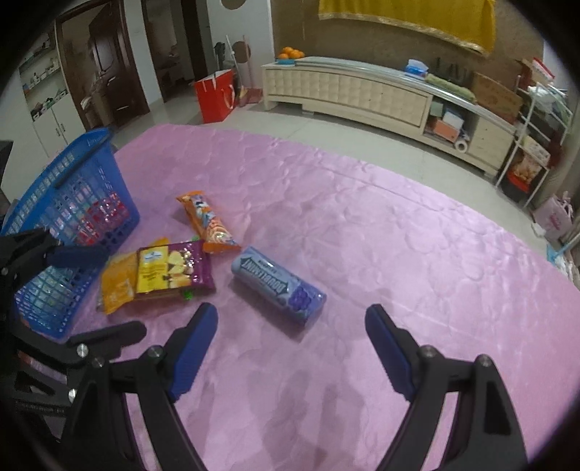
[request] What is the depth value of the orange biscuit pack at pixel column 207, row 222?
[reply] I'd estimate 8.1 in.
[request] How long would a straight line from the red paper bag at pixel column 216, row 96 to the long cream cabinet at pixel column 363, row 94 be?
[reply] Looks like 38.7 in.
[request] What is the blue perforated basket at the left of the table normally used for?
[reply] It is normally used for holding and carrying small items.
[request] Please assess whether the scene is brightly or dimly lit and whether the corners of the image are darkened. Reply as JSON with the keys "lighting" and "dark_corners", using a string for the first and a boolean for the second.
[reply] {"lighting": "bright", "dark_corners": true}
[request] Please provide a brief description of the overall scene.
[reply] The photograph shows an indoor room in which black gripper fingers extend over a pale pinkish table. Several small wrapped packets lie on the table beside a blue perforated basket. In the background there are a long, low cabinet, a red bag on the floor and a shelving rack.
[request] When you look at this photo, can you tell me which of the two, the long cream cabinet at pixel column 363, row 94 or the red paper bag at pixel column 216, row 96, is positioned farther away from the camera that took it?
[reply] the red paper bag
